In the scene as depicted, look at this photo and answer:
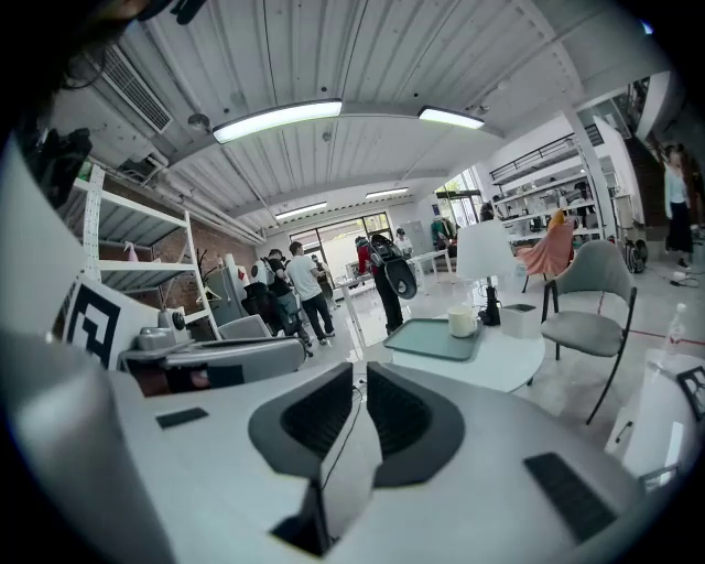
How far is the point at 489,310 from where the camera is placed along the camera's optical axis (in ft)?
1.69

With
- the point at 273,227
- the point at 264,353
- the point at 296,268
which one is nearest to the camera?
the point at 264,353

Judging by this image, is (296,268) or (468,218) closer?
(296,268)

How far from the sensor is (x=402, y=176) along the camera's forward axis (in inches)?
142.02

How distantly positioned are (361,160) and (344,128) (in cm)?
98.4

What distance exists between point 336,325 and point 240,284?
1818 millimetres

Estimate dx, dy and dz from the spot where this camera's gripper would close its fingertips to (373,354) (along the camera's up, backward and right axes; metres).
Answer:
(-0.797, -1.705, 0.213)

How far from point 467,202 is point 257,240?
666.9 cm

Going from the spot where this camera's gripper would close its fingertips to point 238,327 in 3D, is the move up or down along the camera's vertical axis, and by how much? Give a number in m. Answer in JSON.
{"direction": "down", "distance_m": 0.394}

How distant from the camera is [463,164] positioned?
10.863ft

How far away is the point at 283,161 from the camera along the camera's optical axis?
2160 millimetres

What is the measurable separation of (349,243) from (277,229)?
2121mm

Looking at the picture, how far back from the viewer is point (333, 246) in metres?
4.55

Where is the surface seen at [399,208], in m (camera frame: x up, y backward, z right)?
(2.184, -4.767, 1.320)

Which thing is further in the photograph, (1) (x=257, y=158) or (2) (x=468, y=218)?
(2) (x=468, y=218)

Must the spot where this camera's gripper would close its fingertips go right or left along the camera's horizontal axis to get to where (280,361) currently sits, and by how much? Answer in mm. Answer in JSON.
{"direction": "left", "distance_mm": 52}

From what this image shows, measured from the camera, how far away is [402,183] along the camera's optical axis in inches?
161.61

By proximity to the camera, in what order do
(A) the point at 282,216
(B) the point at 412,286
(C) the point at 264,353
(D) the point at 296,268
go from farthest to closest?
(A) the point at 282,216, (D) the point at 296,268, (B) the point at 412,286, (C) the point at 264,353

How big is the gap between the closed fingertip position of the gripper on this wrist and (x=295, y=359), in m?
0.05

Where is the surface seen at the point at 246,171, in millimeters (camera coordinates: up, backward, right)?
(1685, -2025, -1697)

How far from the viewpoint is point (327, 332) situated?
258.7cm

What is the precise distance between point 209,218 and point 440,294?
173.55 inches

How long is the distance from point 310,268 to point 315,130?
76.03 inches

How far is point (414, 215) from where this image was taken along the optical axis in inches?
190.78

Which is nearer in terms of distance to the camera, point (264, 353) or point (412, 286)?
point (264, 353)

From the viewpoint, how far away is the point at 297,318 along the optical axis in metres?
2.18

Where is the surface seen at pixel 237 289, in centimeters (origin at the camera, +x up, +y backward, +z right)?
(-12.3, -199.1, -162.0)
